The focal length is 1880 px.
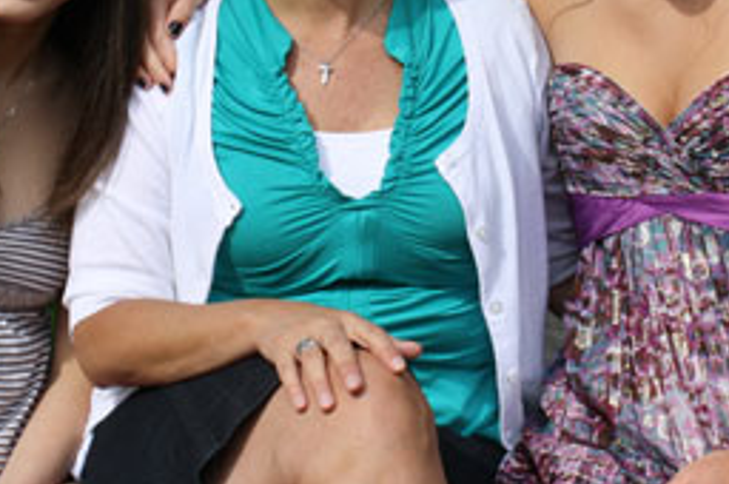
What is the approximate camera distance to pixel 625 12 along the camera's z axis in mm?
3127

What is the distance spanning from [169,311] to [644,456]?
0.76 meters

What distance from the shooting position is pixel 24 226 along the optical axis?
307 centimetres

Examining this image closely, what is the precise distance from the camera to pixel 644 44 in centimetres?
308

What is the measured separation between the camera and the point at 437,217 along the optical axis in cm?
290

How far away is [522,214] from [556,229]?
196mm

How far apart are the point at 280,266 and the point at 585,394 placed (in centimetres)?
52

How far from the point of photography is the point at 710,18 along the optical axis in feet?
10.0

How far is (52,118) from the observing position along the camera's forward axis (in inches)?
124

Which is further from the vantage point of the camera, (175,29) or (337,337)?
(175,29)

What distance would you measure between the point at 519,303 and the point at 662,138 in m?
0.35

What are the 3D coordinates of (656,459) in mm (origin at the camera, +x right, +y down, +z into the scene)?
(448, 333, 2911)

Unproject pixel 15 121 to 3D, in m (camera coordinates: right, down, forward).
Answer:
(-0.59, -0.20, 3.15)

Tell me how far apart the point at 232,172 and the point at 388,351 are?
1.63ft

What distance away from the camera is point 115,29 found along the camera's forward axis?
10.3 ft

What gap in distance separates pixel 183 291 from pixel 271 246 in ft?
0.55

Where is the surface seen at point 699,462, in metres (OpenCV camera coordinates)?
(0.48, 0.32, 2.75)

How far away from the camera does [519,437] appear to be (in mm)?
2972

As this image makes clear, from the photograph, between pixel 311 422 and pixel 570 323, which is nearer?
pixel 311 422

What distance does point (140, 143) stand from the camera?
3.05 meters
